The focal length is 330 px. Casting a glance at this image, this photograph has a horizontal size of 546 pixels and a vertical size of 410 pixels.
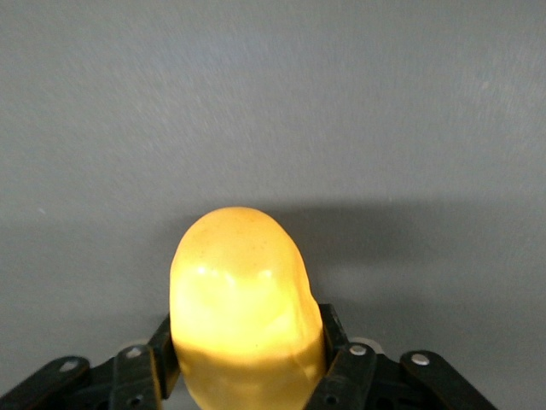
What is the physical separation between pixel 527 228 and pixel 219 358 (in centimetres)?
15.9

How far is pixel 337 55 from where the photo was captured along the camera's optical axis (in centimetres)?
15.2

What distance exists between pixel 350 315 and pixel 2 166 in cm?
18.5

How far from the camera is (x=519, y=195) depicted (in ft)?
0.53

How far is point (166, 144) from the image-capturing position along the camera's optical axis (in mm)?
156

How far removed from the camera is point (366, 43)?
0.497 feet

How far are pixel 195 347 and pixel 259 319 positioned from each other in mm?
27

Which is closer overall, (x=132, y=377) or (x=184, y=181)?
(x=132, y=377)

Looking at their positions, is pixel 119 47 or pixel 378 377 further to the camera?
pixel 119 47

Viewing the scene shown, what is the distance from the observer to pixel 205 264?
0.400 ft

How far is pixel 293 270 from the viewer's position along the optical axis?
0.13 meters

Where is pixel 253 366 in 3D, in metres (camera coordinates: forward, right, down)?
(0.119, -0.008, 0.057)

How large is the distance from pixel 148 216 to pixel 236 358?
8.1 centimetres

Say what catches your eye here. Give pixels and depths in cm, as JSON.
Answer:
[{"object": "potato", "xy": [242, 307], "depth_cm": 11.9}]

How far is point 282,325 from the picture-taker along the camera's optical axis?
0.12 meters

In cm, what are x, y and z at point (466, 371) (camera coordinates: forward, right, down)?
(17.3, 10.0, 8.6)

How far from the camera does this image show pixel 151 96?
0.504ft

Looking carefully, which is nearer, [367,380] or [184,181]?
[367,380]
